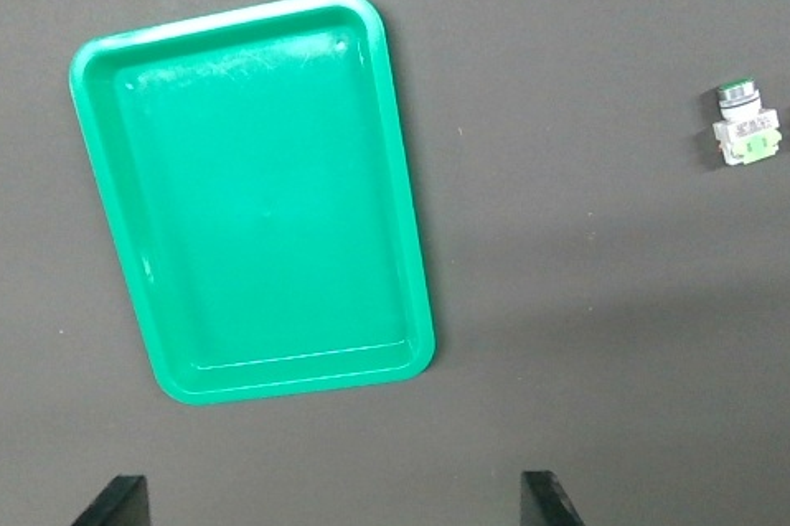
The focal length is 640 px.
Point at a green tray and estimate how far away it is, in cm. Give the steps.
Pixel: (243, 134)
Edge pixels: (220, 13), (283, 393)
Size in the image = √((283 − 220)² + (393 − 13)²) = 385 px
Physical size ≈ 33.4 cm
Depth = focal length × physical size ÷ size in the image = 640 × 33.4 ÷ 385 = 55.5 cm
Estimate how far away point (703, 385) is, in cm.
58.6
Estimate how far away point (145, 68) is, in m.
0.542
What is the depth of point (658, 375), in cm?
58.7
